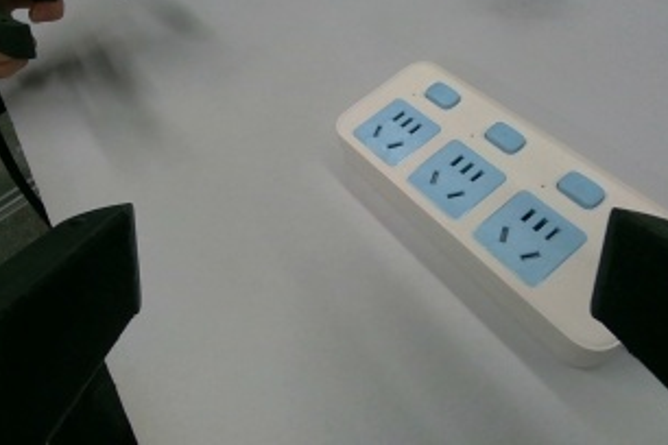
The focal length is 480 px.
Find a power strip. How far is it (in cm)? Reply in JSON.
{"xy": [507, 199], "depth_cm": 21.2}
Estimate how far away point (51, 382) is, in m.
0.067
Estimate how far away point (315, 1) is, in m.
0.378
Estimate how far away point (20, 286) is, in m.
0.064
